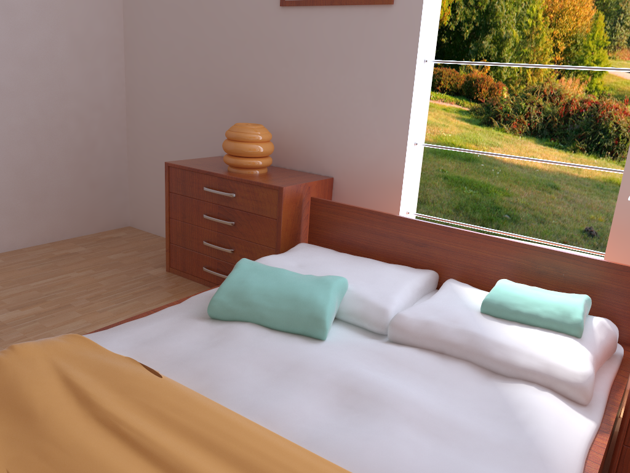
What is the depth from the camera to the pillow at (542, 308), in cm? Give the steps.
Edges: (488, 293), (586, 318)
Physical size across the line of sight: about 34.0 cm
Size in the image = sqrt((586 - 488)^2 + (318 - 293)^2) = 101 px
Focal length: about 550 px
Depth = focal length * physical size / size in the image = 550 * 34.0 / 101 = 185.1 cm
